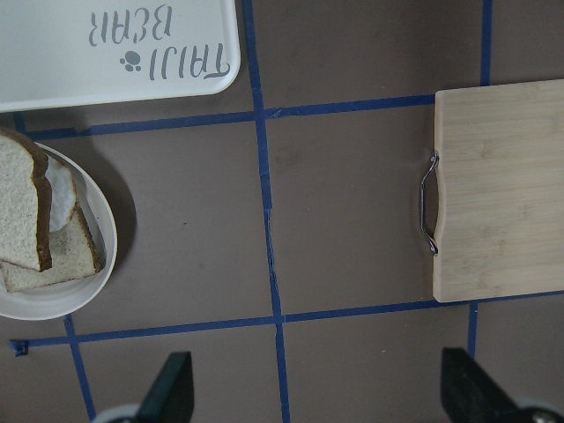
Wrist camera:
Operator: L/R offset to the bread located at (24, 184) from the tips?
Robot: Approximately 25.4 cm left.
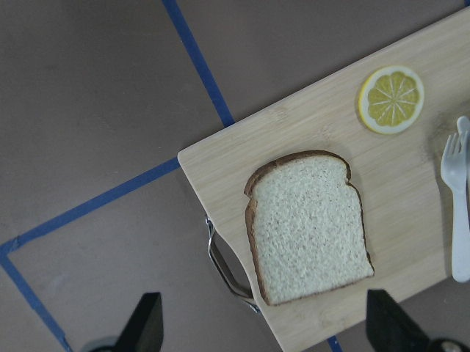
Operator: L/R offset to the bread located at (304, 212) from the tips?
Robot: Approximately 4.9 cm right.
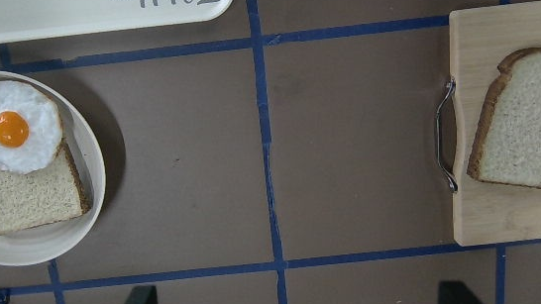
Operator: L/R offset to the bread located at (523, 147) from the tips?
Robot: Approximately 24.1 cm right.
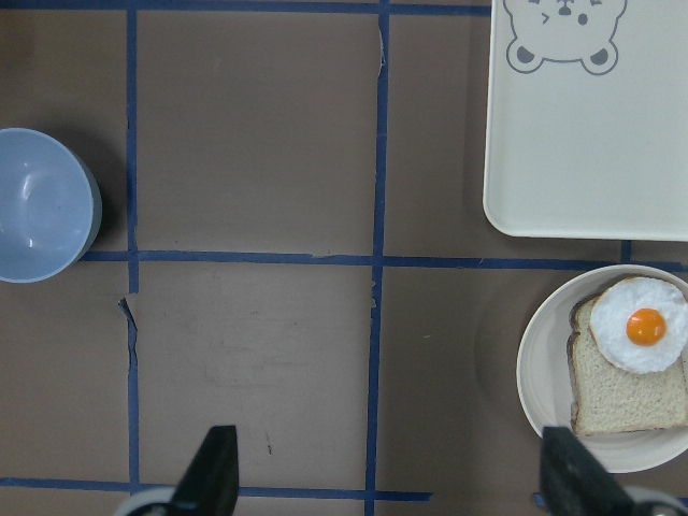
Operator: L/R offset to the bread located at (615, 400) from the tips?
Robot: Approximately 24.0 cm right.
